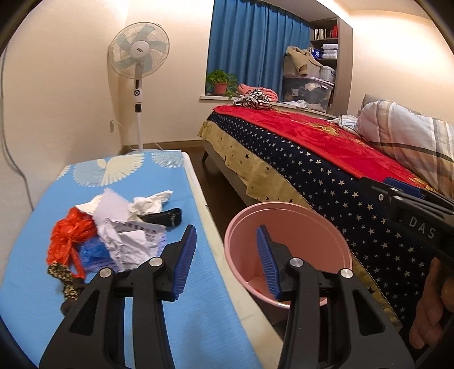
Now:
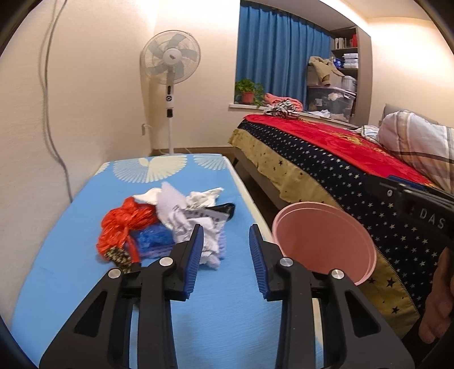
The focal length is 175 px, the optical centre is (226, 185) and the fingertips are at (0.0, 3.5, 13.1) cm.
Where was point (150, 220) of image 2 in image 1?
[91, 231]
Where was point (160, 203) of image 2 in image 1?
[97, 214]
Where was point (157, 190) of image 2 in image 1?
[101, 197]
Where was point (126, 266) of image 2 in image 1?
[69, 282]
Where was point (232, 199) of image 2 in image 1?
[182, 202]
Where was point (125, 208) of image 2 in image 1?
[69, 220]
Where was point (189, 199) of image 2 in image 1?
[132, 206]
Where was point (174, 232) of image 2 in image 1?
[106, 248]
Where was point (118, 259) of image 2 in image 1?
[59, 276]
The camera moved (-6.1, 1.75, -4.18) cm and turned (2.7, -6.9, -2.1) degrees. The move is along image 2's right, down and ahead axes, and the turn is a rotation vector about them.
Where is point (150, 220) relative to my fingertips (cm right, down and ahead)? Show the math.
Match in image 1: (91, 231)
Lens distortion: too large to triangulate
Depth by eye ≈ 26.7 cm
Right of the camera ≈ -12.7 cm
Down from the camera ≈ 5.8 cm
From the fingertips = (right, down, depth) − fingertips = (-12.7, 5.8, 26.7) − (0.0, 3.5, 13.1) = (-12.7, 2.3, 13.6) cm
Is that point where the fingertips would close? no
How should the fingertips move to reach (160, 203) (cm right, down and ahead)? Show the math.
Match in image 1: (97, 214)
Lens distortion: too large to triangulate
Depth by eye ≈ 26.2 cm
Right of the camera ≈ -10.5 cm
Down from the camera ≈ 2.9 cm
From the fingertips = (right, down, depth) − fingertips = (-10.5, 2.9, 26.2) − (0.0, 3.5, 13.1) = (-10.5, -0.6, 13.1) cm
Is that point where the fingertips would close? no
